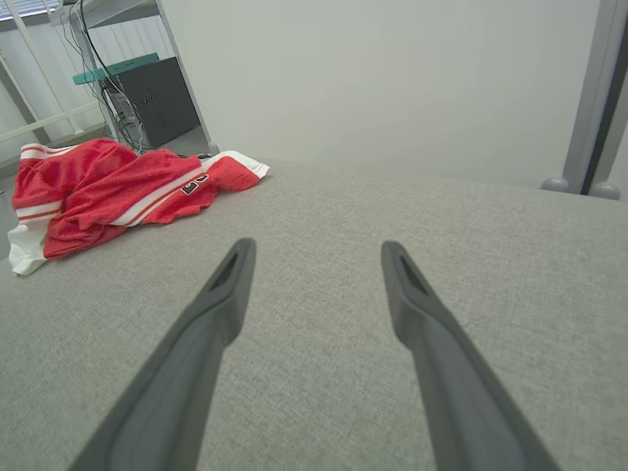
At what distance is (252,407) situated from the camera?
174 millimetres

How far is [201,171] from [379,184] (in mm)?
229

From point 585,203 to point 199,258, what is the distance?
35.3 cm

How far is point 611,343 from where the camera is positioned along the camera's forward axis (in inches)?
6.24

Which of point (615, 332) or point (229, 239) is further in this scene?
point (229, 239)

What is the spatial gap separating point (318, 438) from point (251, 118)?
34.82 inches

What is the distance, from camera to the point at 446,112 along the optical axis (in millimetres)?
575

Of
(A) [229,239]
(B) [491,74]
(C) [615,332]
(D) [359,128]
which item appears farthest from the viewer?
(D) [359,128]

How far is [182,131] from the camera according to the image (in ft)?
7.46

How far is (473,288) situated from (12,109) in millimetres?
3358

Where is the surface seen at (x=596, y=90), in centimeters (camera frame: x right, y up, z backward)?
(40.6, 20.9, -43.2)

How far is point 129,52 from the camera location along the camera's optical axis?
9.180 ft

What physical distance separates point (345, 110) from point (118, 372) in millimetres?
645

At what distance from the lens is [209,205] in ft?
1.28

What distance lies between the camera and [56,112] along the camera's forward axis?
2.60 m

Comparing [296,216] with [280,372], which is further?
[296,216]

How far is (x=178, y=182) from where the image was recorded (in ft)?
1.28

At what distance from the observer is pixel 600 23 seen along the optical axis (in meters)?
0.39

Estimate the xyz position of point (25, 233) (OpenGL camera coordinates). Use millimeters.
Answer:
(-310, 2, -342)

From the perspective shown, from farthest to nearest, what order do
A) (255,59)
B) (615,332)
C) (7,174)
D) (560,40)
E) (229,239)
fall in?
(7,174), (255,59), (560,40), (229,239), (615,332)

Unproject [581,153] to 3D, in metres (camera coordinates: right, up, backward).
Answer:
(0.427, 0.131, -0.486)

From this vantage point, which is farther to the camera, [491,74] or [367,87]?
[367,87]

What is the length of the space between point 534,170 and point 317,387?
564 millimetres
